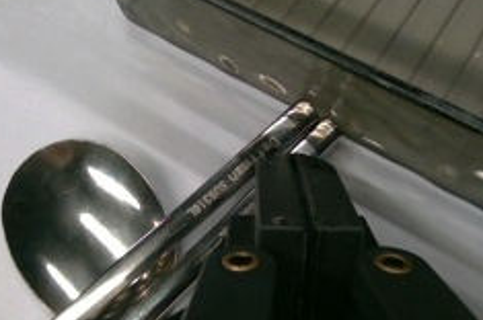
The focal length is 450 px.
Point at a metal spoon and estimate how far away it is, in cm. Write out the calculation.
Position in the image: (81, 208)
Edge pixels: (16, 262), (126, 160)
Apparent span = √((126 - 16)² + (262 - 160)²) = 150 px
Actual span ≈ 3.4 cm
Depth = focal length × actual span / apparent span = 450 × 3.4 / 150 = 10.2 cm
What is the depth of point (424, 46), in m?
0.126
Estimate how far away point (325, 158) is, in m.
0.102
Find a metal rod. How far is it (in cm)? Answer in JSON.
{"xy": [280, 136], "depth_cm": 9.8}
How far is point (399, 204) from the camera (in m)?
0.110
